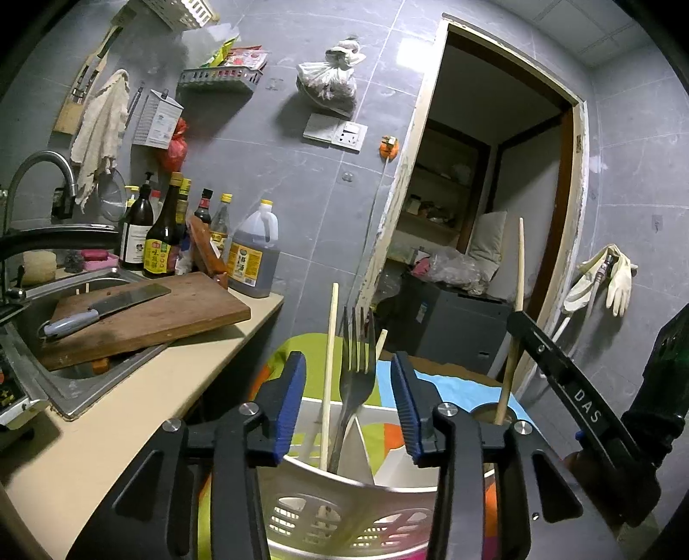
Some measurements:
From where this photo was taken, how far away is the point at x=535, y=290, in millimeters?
891
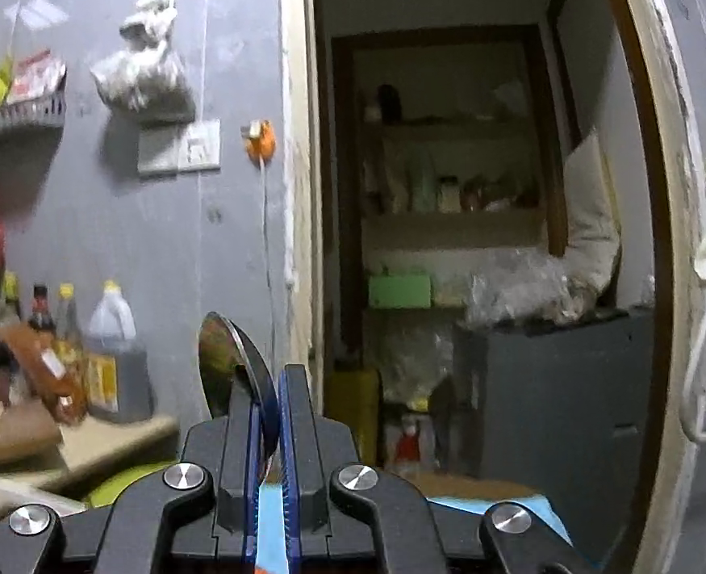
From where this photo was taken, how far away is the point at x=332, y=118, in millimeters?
2086
